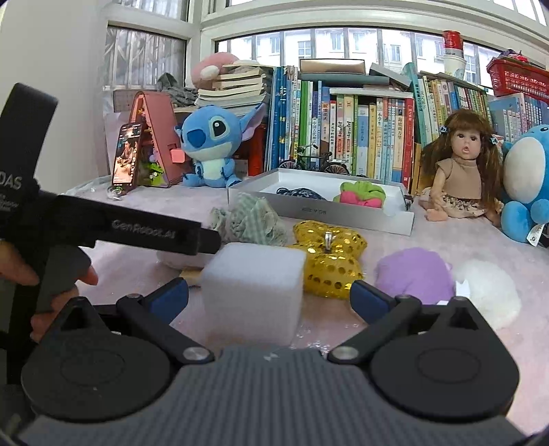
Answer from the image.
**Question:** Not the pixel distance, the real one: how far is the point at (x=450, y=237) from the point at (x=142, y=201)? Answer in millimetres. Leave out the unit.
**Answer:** 553

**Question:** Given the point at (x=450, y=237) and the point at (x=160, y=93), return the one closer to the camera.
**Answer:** point at (x=450, y=237)

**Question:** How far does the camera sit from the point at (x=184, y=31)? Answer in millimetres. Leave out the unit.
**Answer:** 725

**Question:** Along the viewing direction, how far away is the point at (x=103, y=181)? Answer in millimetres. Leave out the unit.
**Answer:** 578

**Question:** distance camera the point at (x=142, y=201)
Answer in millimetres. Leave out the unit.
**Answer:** 465

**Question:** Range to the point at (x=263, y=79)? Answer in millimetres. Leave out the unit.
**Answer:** 589

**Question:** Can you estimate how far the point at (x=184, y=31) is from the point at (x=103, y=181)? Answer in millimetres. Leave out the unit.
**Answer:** 632

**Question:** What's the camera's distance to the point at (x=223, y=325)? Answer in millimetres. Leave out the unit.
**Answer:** 163

